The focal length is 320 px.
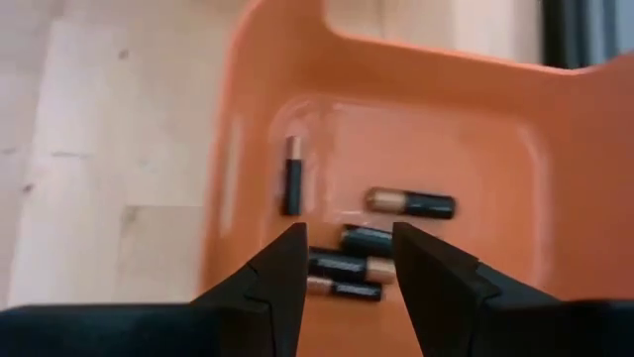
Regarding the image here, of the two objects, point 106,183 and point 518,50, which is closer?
point 106,183

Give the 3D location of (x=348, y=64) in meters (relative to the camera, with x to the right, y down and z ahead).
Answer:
(0.015, -0.060, 0.168)

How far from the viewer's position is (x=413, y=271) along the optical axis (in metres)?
0.085

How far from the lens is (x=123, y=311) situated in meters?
0.036

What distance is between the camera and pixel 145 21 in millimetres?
173

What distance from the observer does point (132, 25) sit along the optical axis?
17.1 cm

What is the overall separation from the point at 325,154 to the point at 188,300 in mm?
103

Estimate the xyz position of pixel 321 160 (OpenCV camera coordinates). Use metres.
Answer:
(0.001, -0.011, 0.177)

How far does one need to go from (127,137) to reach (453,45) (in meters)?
0.197

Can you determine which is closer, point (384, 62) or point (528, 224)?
point (384, 62)

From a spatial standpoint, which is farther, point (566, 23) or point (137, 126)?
point (566, 23)

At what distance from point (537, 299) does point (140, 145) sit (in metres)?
0.174

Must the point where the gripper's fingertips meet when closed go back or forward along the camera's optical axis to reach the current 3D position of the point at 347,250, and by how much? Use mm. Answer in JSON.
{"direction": "forward", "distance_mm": 58}

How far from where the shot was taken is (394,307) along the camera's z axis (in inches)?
6.73

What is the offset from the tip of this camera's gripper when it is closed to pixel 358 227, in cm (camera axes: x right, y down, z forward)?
(1.0, 0.6, 6.0)

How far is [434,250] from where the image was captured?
3.34 inches

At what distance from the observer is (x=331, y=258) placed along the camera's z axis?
162mm

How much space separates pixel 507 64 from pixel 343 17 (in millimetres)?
94

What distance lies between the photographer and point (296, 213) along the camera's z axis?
168 millimetres

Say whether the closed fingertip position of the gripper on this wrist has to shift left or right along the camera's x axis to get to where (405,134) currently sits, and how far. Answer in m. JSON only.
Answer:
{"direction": "right", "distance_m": 0.039}

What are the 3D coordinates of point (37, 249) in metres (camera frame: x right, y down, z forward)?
(-0.135, 0.033, 0.153)

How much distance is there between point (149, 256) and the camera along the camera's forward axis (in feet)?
0.525

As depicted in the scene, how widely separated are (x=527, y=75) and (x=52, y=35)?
0.245m

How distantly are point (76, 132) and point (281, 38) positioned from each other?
0.114 m

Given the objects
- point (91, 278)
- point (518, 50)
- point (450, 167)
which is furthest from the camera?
point (518, 50)

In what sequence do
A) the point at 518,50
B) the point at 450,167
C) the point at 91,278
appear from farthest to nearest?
the point at 518,50 → the point at 450,167 → the point at 91,278

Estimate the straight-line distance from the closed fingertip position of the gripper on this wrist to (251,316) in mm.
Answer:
63
